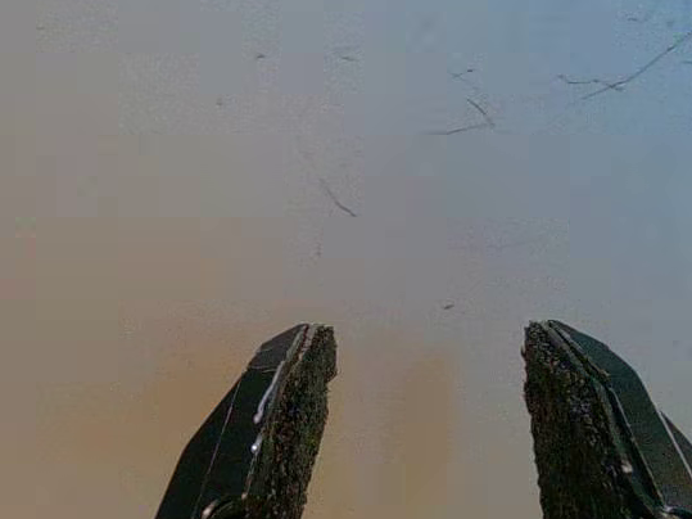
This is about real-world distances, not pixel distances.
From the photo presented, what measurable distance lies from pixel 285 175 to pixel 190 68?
0.042 meters

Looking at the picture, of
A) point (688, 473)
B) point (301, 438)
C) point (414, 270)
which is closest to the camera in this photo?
point (688, 473)

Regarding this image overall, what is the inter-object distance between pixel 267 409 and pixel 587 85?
0.121 m

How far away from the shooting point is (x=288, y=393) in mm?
85

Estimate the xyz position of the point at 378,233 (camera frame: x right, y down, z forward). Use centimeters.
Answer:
(1.0, -0.8, 17.0)

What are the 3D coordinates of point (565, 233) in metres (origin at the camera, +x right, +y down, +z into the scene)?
(0.064, -0.007, 0.155)

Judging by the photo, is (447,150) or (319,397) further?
(447,150)

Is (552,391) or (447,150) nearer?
(552,391)

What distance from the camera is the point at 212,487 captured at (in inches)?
2.70

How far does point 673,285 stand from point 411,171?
8.4cm

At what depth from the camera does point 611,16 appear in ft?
0.450

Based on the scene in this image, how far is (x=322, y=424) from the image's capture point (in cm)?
10.9

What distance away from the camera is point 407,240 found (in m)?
0.168

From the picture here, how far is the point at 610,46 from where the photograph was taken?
13.9 centimetres

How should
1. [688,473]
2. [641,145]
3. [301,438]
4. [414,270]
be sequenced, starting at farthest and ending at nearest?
[414,270] → [641,145] → [301,438] → [688,473]

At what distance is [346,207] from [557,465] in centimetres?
10.4

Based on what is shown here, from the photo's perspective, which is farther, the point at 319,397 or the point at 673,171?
the point at 673,171

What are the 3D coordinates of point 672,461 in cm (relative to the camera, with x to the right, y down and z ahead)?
(4.2, 2.6, 6.6)

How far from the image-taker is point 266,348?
0.094 metres

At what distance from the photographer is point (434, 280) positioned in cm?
16.9

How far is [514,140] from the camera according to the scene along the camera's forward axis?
15.0cm

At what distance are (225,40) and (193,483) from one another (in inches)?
5.17
